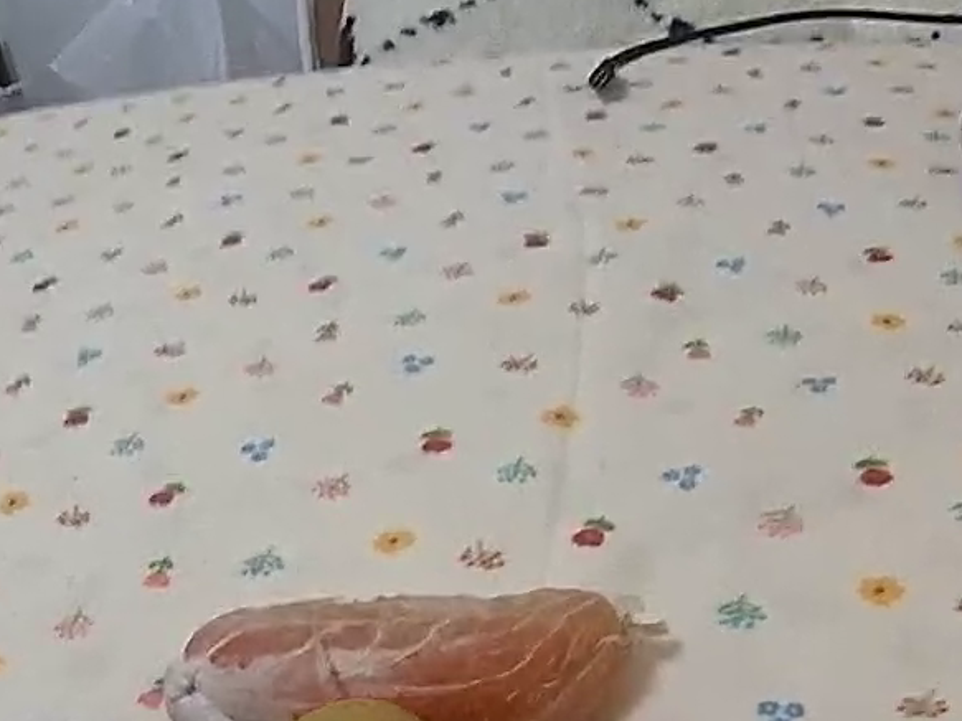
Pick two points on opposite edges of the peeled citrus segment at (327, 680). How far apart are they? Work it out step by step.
Physical span ~ 7.2 cm
Edges: (164, 688), (629, 668)
Span in the image = sqrt((629 - 164)**2 + (688 - 668)**2) = 465 px
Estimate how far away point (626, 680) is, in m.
0.19
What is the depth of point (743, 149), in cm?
33.7
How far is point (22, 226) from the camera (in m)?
0.39
